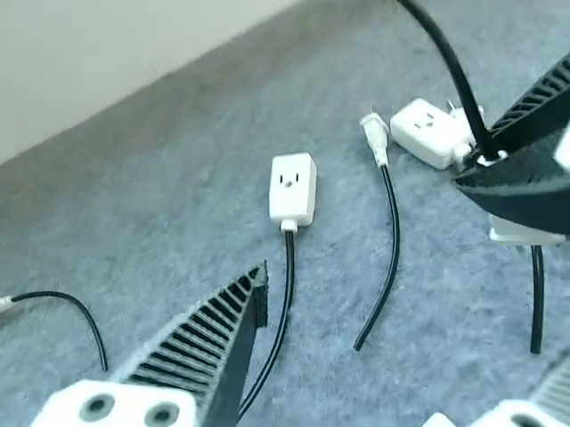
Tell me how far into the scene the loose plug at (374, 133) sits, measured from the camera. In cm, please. 28.4
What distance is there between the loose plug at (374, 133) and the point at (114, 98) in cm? 29.5
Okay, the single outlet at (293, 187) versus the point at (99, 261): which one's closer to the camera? single outlet at (293, 187)
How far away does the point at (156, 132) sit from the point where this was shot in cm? 38.6
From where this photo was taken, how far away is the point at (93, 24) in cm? 37.7
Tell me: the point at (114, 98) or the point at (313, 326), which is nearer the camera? point at (313, 326)
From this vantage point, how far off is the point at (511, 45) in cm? 31.3
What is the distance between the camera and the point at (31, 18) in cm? 35.4
